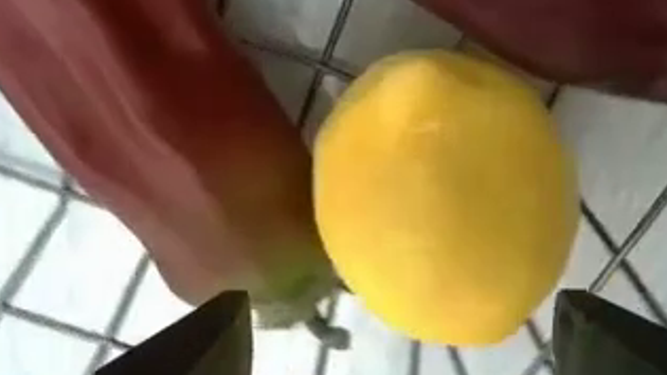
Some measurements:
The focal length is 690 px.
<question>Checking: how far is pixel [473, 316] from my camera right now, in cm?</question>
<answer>The camera is 13.0 cm from pixel [473, 316].</answer>
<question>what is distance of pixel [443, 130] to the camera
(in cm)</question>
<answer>Around 12.3 cm.</answer>
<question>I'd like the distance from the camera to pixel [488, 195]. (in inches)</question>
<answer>Depth: 4.9 in.</answer>
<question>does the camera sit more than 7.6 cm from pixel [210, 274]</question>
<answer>yes</answer>
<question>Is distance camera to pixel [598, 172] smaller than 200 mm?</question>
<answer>yes</answer>
